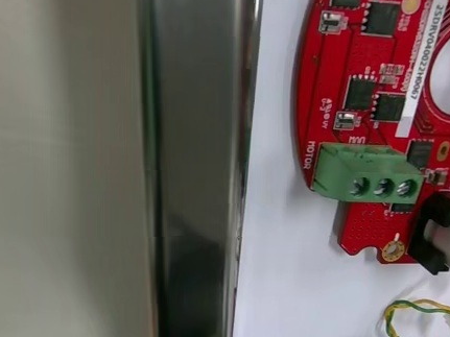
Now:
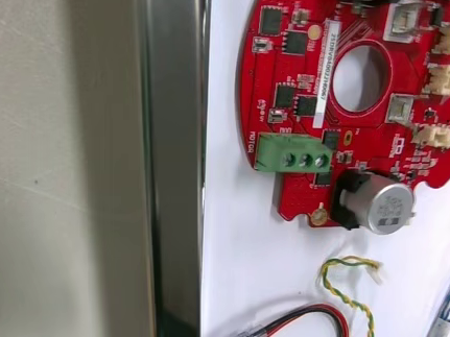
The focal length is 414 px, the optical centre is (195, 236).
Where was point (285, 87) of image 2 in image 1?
moved
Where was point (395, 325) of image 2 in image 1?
out of view
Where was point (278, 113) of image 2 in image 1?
moved
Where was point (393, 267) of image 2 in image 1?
out of view
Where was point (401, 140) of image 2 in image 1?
out of view
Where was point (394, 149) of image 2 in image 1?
out of view
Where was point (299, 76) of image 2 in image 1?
moved
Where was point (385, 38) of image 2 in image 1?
out of view
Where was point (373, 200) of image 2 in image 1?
out of view
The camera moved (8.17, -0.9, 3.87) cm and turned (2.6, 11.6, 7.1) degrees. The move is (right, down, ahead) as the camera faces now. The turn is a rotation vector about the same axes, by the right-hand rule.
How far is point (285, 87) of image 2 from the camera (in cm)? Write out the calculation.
In image 1: it moved, so can't triangulate
Depth: about 11.4 cm
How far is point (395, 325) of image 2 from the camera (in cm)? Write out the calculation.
In image 1: out of view, so can't triangulate
Depth: about 18.8 cm
